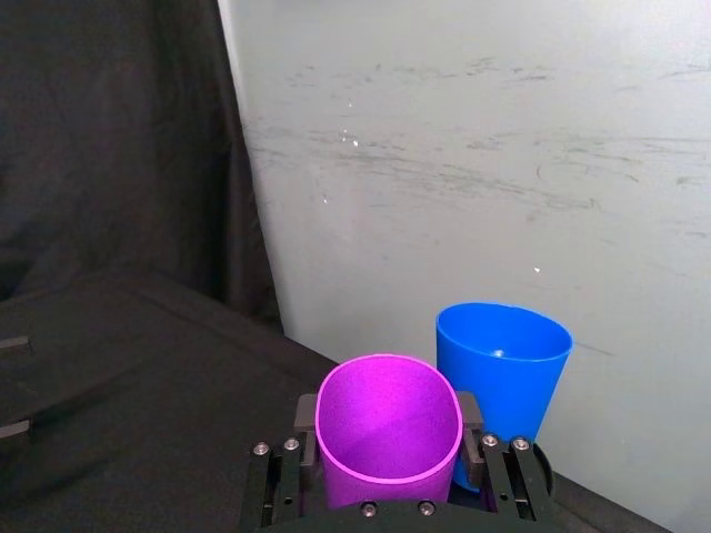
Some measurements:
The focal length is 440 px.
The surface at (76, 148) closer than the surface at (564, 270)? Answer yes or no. No
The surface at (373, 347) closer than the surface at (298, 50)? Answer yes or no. No
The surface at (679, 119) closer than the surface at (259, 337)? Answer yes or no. Yes
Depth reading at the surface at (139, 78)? That's 709 mm.
